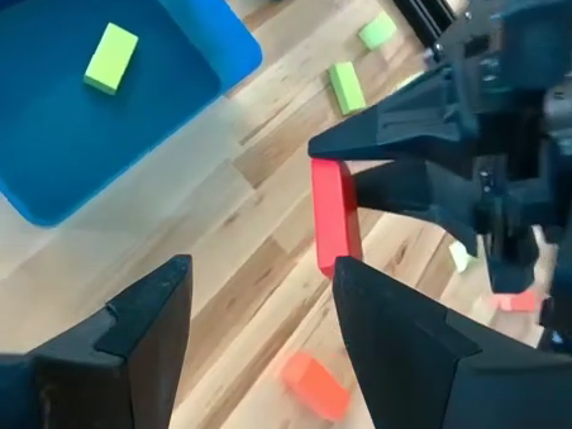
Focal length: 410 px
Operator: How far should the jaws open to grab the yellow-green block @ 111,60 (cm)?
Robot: 3.0 centimeters
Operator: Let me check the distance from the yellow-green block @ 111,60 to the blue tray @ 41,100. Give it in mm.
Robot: 72 millimeters
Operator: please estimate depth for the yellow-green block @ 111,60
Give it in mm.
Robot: 370 millimeters
